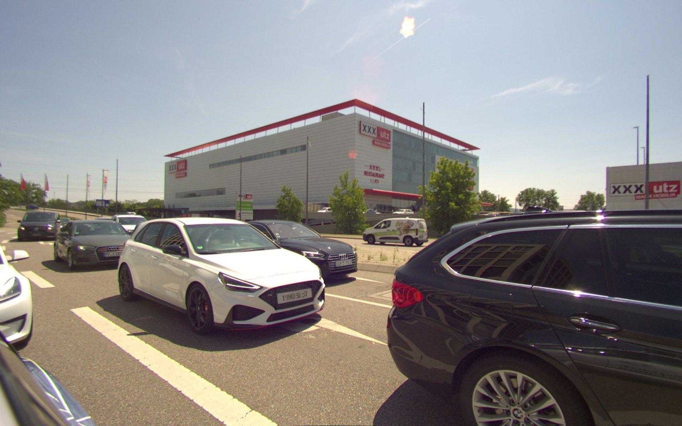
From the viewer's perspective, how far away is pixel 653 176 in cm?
2816

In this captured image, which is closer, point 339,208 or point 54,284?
point 54,284

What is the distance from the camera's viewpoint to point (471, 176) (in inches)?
1294

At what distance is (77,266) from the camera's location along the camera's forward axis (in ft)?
31.9

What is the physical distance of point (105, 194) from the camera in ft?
242

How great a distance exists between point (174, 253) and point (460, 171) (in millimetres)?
32841

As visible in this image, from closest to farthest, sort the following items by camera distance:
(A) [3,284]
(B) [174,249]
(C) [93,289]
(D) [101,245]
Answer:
(A) [3,284], (B) [174,249], (C) [93,289], (D) [101,245]

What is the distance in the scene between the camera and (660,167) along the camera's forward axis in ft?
91.4

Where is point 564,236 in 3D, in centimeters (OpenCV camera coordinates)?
(131, 14, 202)

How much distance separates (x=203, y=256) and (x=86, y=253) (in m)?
7.19

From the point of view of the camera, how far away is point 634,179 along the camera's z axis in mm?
29020

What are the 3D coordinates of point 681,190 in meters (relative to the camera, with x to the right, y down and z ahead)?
(26.35, -1.56, 26.97)

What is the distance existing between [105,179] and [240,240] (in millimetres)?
82452

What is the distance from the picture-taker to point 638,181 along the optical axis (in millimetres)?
28866

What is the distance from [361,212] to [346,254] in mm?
34109

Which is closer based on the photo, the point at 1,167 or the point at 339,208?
the point at 339,208

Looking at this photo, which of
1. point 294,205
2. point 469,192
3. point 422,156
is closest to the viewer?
point 422,156

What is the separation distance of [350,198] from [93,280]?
34286mm

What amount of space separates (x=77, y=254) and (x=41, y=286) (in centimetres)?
227

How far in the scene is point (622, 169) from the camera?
2958 cm

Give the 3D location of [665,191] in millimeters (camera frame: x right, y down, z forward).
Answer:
(25715, -1561, 27652)

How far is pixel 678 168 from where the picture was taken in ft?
89.1

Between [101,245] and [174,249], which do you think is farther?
[101,245]
